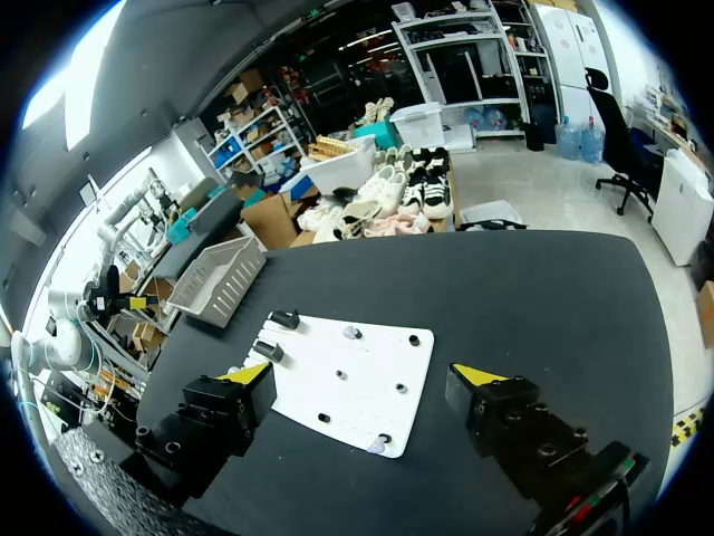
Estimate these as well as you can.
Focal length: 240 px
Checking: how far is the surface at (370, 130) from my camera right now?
123.9 cm
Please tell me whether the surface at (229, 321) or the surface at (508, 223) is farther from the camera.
The surface at (508, 223)
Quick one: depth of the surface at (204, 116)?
331.7 cm
